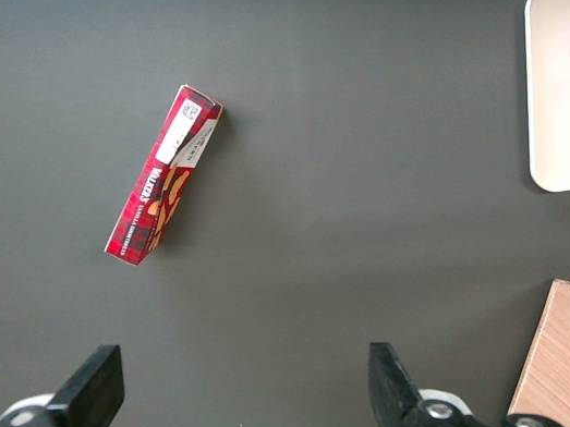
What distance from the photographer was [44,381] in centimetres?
61.0

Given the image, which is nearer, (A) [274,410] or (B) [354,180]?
(B) [354,180]

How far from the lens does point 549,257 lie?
1.929 ft

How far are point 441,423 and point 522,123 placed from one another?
1.832ft

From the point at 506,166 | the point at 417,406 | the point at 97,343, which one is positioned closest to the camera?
the point at 417,406

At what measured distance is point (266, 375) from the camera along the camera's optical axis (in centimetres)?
60.9

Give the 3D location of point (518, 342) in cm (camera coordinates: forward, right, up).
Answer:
(60.8, 33.1, -18.3)

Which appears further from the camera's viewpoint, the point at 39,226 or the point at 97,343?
the point at 97,343

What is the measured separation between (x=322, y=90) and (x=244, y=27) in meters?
0.12

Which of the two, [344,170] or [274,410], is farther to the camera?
[274,410]

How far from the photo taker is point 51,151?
53.9 centimetres

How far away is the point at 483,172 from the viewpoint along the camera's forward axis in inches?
22.13

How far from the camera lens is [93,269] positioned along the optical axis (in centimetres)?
56.9

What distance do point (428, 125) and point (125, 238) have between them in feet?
1.31

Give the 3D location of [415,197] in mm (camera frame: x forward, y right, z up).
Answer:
(566, 173, 21)

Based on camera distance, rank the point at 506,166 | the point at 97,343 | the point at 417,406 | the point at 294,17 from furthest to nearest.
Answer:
1. the point at 97,343
2. the point at 506,166
3. the point at 294,17
4. the point at 417,406

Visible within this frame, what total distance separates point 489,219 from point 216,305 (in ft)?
1.28

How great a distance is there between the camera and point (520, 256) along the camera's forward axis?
1.922ft

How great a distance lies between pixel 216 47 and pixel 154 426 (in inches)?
21.29

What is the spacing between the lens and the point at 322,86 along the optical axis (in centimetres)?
53.6

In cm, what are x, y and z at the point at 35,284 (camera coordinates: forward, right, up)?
(56.9, -34.3, -9.8)

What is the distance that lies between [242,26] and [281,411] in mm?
534

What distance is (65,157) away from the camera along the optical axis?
0.54 meters
